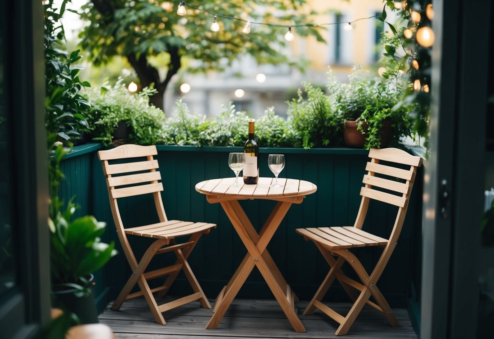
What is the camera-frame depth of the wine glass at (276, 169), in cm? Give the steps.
Opposite edges: (276, 154), (276, 186)
True span parallel to the image plane ~ 21.6 cm
Span in pixels = 186 - 154 = 32 px
Focal length ~ 490 px
Depth = focal length * true span / span in pixels = 490 * 21.6 / 32 = 330.8 cm
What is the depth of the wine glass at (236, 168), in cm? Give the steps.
Opposite edges: (236, 152), (236, 186)
True span parallel to the image plane ~ 22.5 cm
Span in pixels = 186 - 152 = 34 px
Depth = focal length * true span / span in pixels = 490 * 22.5 / 34 = 324.3 cm
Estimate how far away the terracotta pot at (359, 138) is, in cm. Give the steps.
Opposite edges: (343, 134), (392, 132)
True span parallel to the image plane ~ 36.4 cm
Span in pixels = sqrt((392 - 343)**2 + (134 - 132)**2) = 49 px
Depth = focal length * true span / span in pixels = 490 * 36.4 / 49 = 364.0 cm
